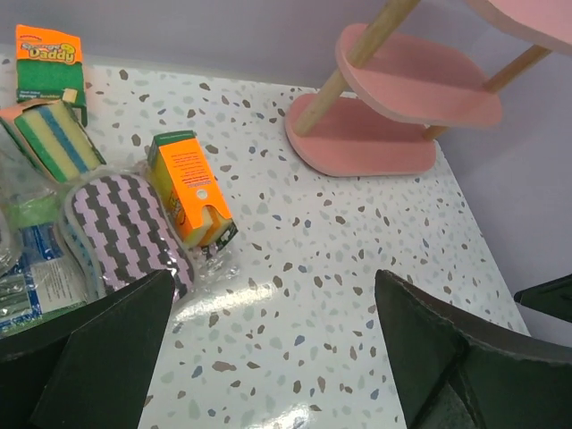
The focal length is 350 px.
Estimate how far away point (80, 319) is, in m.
0.090
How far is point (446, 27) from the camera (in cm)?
72.9
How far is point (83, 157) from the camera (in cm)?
35.1
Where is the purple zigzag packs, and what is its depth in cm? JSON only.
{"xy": [121, 228], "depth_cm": 33.0}
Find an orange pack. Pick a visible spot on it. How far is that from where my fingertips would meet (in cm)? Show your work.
Where the fingertips would meet: at (272, 275), depth: about 14.8 cm
Orange pack: at (189, 189), depth: about 36.7 cm
Forward = object depth - fingertip depth = 36.7 - 14.8 = 21.9 cm
Right of the fingertips: about -9.9 cm
Down from the fingertips: about -5.3 cm
Total distance = sqrt(forward^2 + right^2 + down^2) = sqrt(21.9^2 + (-9.9)^2 + (-5.3)^2) = 24.6 cm
